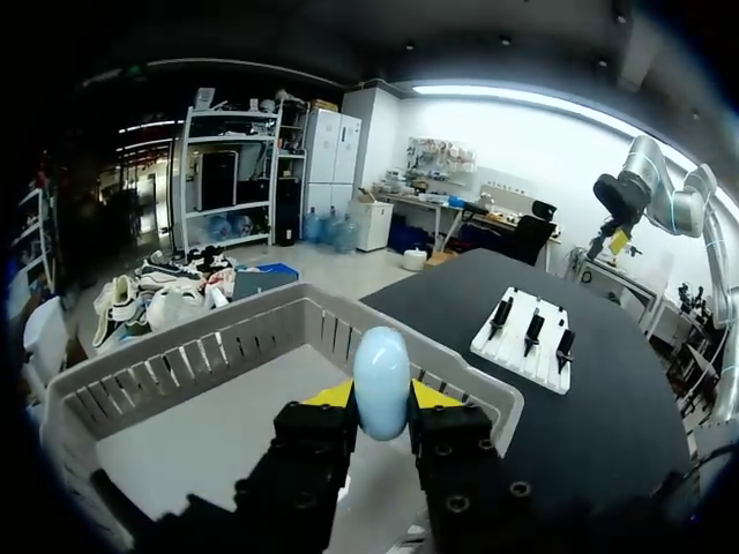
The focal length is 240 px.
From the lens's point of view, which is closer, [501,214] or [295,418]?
[295,418]

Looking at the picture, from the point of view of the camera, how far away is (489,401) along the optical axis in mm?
157

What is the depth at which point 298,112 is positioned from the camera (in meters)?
2.586

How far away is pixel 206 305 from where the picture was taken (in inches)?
20.69

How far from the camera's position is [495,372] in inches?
10.84

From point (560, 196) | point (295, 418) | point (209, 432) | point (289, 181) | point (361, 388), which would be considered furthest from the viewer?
point (289, 181)

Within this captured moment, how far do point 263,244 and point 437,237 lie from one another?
2.284 m

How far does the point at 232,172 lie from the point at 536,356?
3.046 metres

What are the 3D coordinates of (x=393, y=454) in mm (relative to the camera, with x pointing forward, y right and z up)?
(170, 6, -137)

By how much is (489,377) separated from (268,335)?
8.45 inches

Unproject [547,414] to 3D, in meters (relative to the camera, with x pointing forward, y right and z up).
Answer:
(0.209, 0.186, -0.144)

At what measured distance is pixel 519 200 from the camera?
268.6 cm

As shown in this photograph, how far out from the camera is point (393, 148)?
12.024 ft

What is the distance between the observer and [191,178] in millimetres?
1883

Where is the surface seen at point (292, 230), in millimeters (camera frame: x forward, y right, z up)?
(2996, -1242, 801)

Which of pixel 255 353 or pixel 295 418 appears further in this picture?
pixel 255 353

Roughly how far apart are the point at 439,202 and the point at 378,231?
874mm

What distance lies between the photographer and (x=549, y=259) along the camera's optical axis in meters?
2.344

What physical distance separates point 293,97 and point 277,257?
7.095ft

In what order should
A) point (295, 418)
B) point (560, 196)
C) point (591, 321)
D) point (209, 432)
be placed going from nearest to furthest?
point (295, 418)
point (209, 432)
point (591, 321)
point (560, 196)

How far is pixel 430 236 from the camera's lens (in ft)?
10.702

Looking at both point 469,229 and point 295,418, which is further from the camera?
point 469,229

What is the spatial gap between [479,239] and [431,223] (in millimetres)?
978
